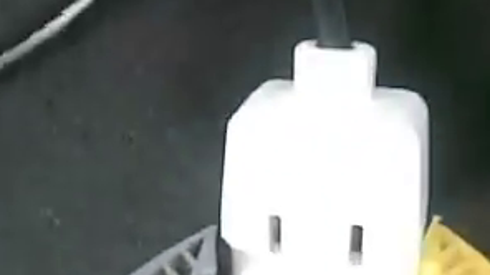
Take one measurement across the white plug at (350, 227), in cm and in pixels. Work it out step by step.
Real span ≈ 2.9 cm
Edge pixels: (221, 217), (422, 234)
Apparent span = sqrt((422 - 221)^2 + (234 - 217)^2) = 202 px
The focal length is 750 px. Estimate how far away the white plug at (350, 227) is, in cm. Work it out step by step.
Depth = focal length * real span / apparent span = 750 * 2.9 / 202 = 10.8 cm
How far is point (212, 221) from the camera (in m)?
0.141
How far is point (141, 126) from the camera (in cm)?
13.8
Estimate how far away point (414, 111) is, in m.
0.108
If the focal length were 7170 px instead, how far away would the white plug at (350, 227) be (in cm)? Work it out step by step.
Depth = focal length * real span / apparent span = 7170 * 2.9 / 202 = 102.9 cm
